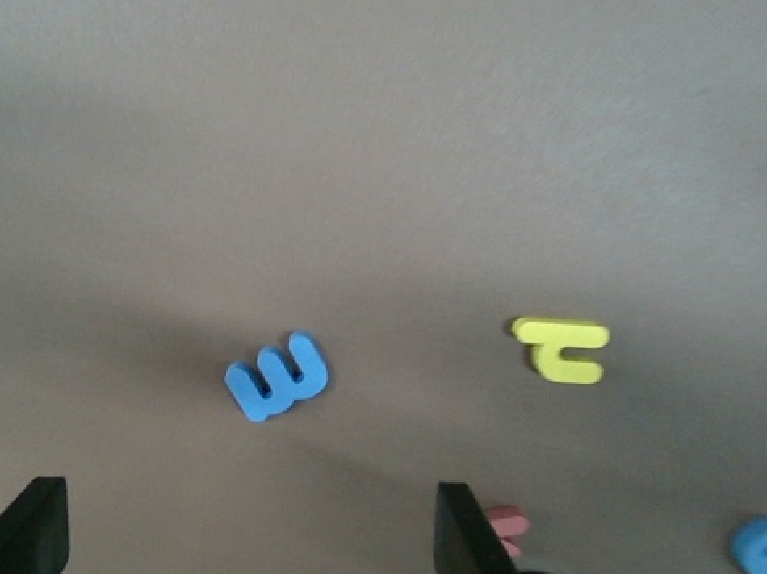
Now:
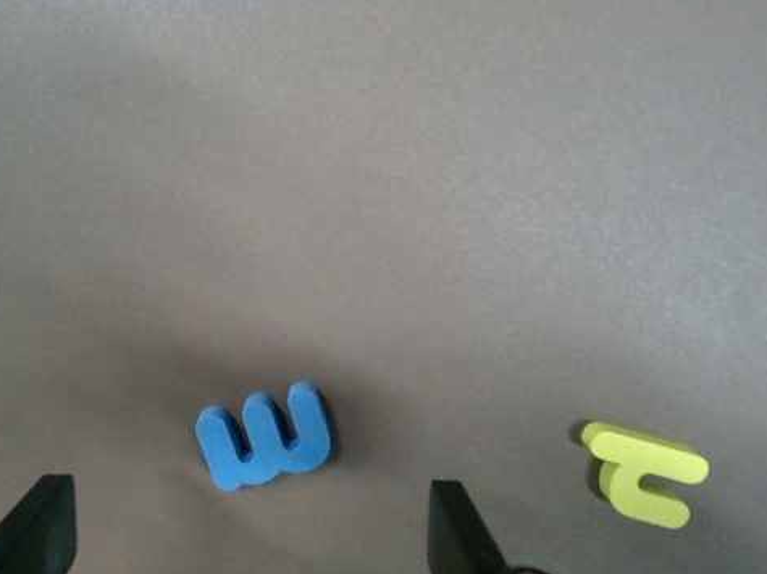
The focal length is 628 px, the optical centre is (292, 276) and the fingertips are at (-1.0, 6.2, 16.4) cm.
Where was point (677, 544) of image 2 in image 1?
[598, 394]
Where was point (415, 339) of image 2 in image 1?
[375, 282]
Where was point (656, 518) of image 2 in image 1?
[578, 378]
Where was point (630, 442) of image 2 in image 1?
[547, 326]
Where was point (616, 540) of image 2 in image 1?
[552, 401]
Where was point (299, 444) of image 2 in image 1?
[304, 377]
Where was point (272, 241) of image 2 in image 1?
[252, 230]
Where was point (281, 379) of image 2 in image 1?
[281, 332]
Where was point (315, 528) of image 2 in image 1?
[328, 436]
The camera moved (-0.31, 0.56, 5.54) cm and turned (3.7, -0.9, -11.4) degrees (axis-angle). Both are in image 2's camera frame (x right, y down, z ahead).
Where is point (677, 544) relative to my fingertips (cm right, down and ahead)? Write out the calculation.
Same point in image 1: (598, 394)
Lens distortion: small
With the camera's turn undone = (598, 394) rotated by (-3.7, 0.9, 11.4) degrees = (581, 498)
Parallax in x = 581 - 677 = -96 px
Pixels from centre = 581 - 292 = 289 px
Depth = (focal length · move right - pixels from centre · move ahead) / parallax = (628 · (-0.31) - 289 · 5.54) / (-96) = (-194.68 - 1601.06) / (-96) = -1795.74 / (-96) = 18.7 cm
Right of the camera ≈ 11.6 cm
Down from the camera ≈ 8.1 cm
From the fingertips = (right, down, depth) - fingertips = (11.6, 8.1, 18.7) - (-1.0, 6.2, 16.4) = (12.6, 1.9, 2.3) cm
Would closing now pinch that exact spot? no
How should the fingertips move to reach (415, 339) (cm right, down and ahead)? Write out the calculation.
Same point in image 1: (375, 282)
Lens distortion: small
With the camera's turn undone = (375, 282) rotated by (-3.7, 0.9, 11.4) degrees = (378, 340)
Parallax in x = 378 - 415 = -37 px
Pixels from centre = 378 - 292 = 86 px
Depth = (focal length · move right - pixels from centre · move ahead) / parallax = (628 · (-0.31) - 86 · 5.54) / (-37) = (-194.68 - 476.44) / (-37) = -671.12 / (-37) = 18.1 cm
Right of the camera = (x - centre x) · depth / focal length = (415 - 292) · 18.1 / 628 = 3.5 cm
Down from the camera = (y - centre y) · depth / focal length = (339 - 276) · 18.1 / 628 = 1.8 cm
From the fingertips = (right, down, depth) - fingertips = (3.5, 1.8, 18.1) - (-1.0, 6.2, 16.4) = (4.5, -4.4, 1.7) cm
Would closing now pinch that exact spot? no
